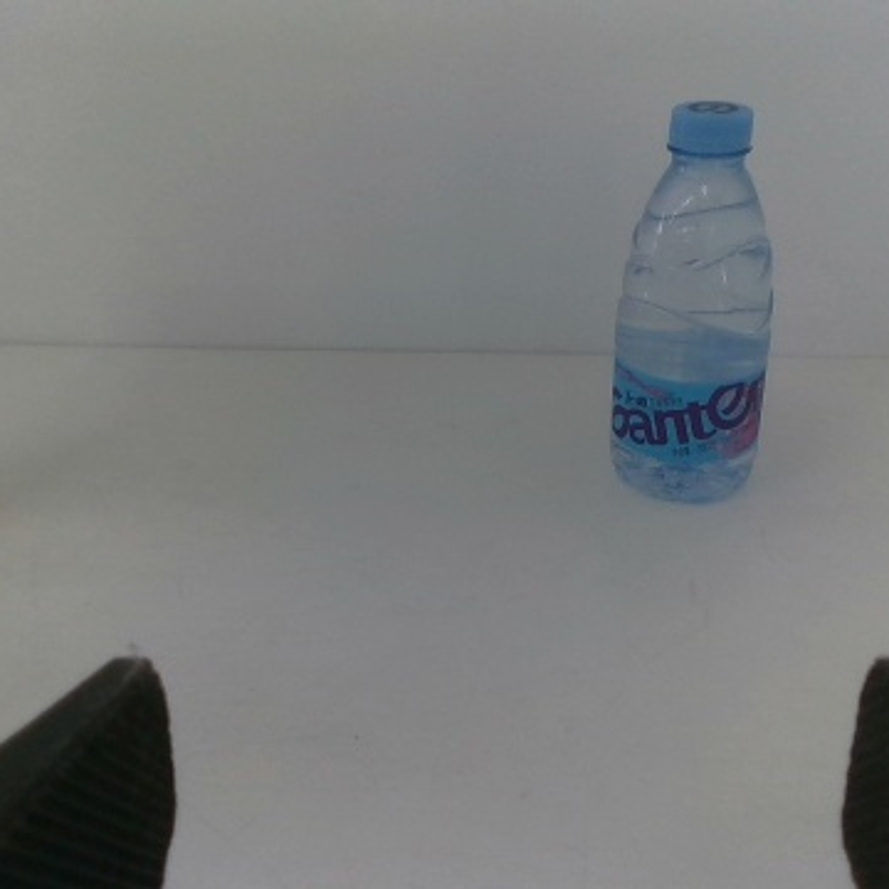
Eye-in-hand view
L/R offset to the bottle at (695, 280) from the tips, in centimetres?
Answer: right by 8.8 centimetres
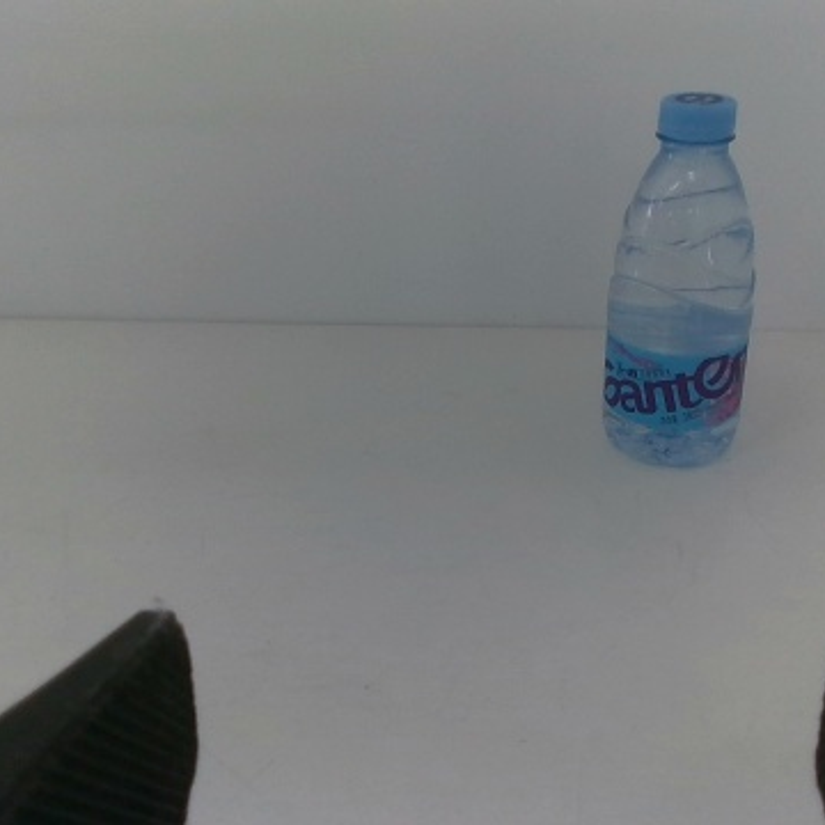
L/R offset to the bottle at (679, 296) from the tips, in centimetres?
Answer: right by 8.9 centimetres
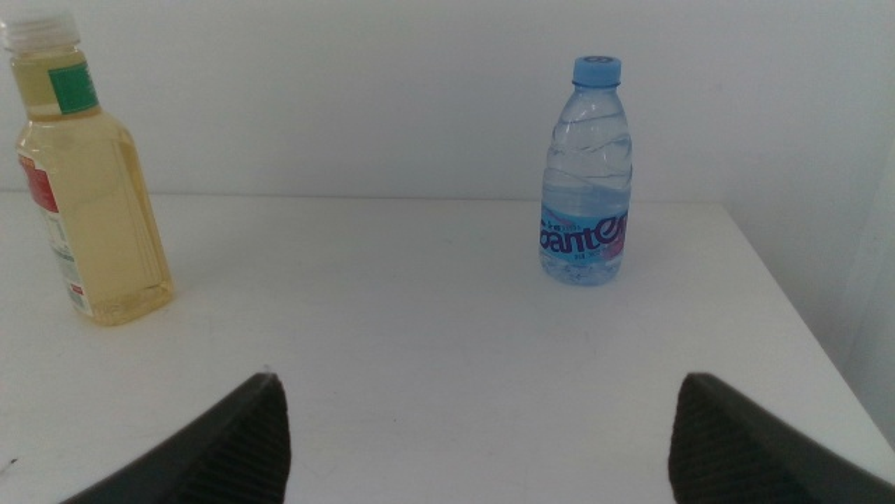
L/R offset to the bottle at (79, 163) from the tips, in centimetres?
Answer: left by 23.6 centimetres
